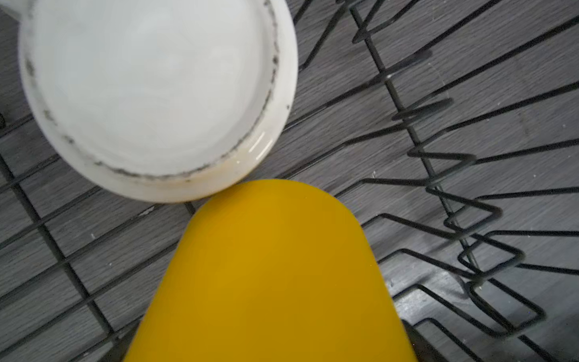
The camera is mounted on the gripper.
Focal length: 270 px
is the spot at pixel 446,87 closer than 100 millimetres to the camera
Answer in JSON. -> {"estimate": false}
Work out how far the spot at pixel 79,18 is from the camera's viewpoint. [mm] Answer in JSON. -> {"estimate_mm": 66}
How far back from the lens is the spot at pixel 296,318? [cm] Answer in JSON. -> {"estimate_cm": 6.4}
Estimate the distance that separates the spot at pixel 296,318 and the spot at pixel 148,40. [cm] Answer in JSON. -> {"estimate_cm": 7.6}
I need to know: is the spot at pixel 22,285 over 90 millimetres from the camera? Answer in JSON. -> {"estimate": true}
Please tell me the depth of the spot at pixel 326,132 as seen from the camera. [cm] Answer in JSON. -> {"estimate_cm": 19.0}
